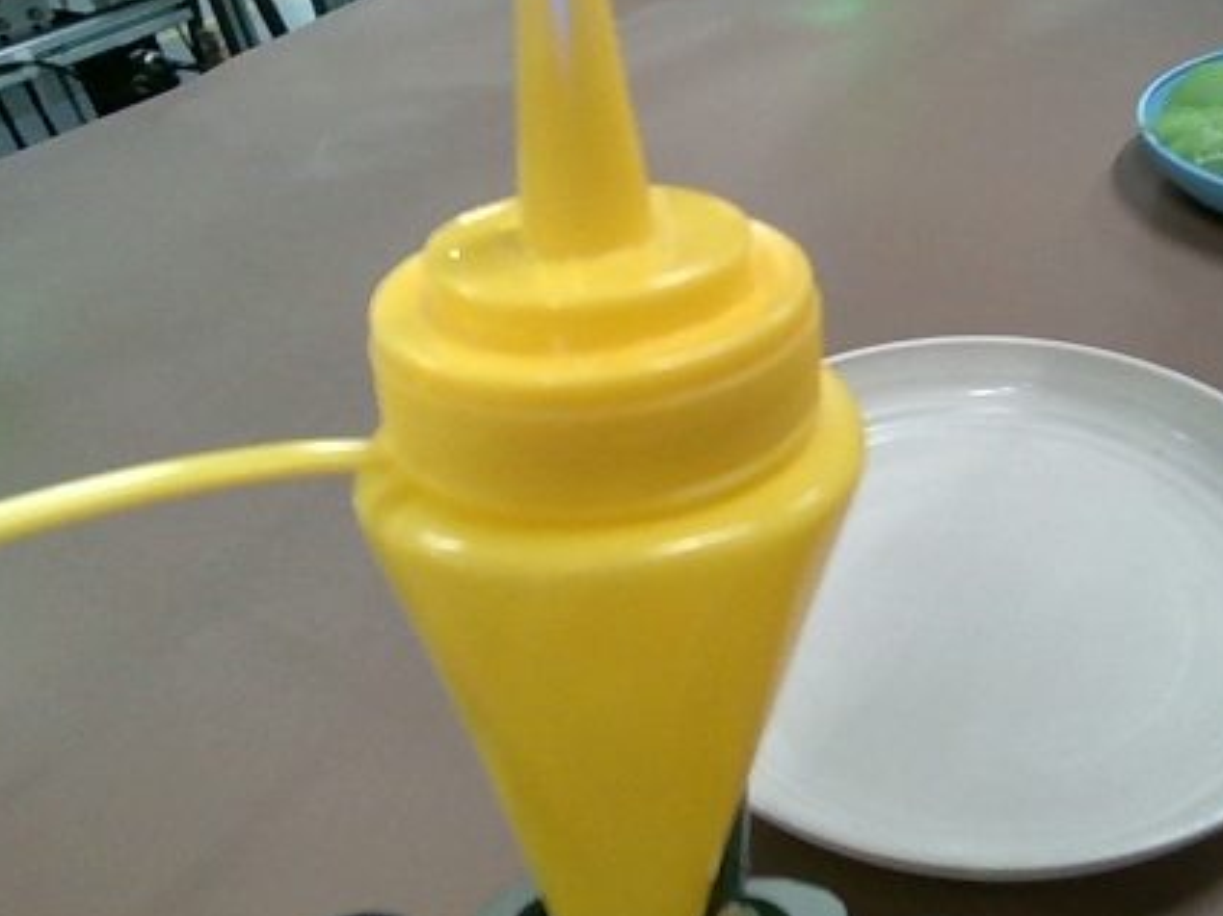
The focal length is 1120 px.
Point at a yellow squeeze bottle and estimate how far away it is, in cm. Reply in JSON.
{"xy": [611, 478], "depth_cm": 8.8}
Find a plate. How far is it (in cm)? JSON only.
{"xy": [1097, 614], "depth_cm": 30.3}
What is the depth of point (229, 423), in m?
0.43
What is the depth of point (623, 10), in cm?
82.0
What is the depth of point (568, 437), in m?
0.09
